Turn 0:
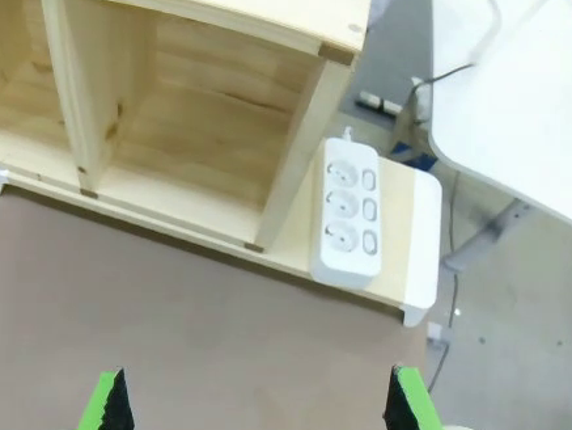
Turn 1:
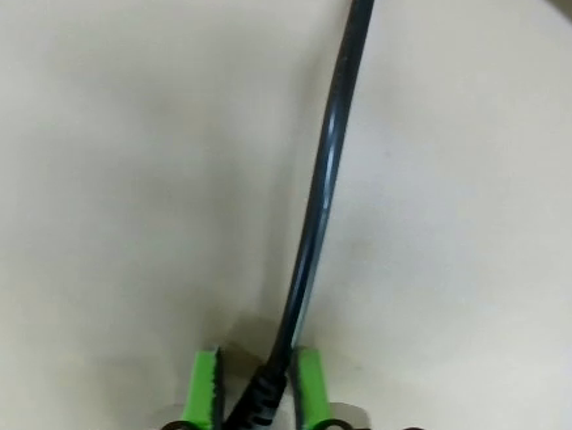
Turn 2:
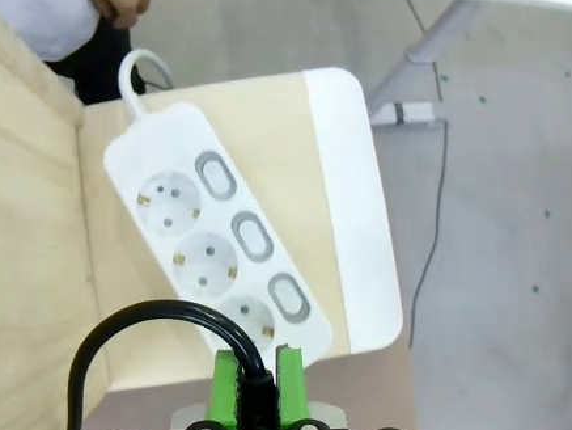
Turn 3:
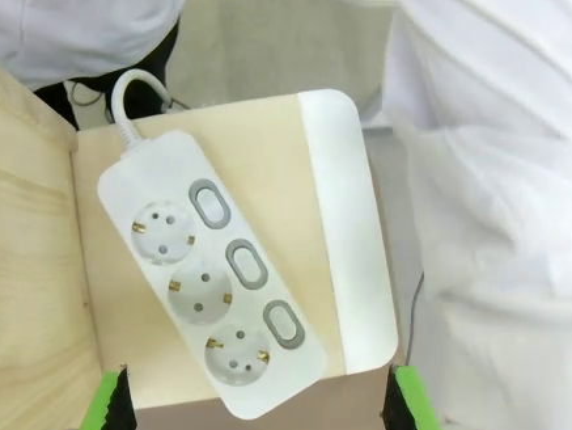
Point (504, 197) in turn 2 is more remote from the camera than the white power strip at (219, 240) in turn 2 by 1135 mm.
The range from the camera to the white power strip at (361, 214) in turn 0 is 525 mm.
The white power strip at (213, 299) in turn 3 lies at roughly 277 mm from the camera.
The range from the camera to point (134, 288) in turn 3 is 309 mm.
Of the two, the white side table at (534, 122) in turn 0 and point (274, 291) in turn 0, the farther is the white side table at (534, 122) in turn 0.
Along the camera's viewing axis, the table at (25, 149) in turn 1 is 131 mm out.
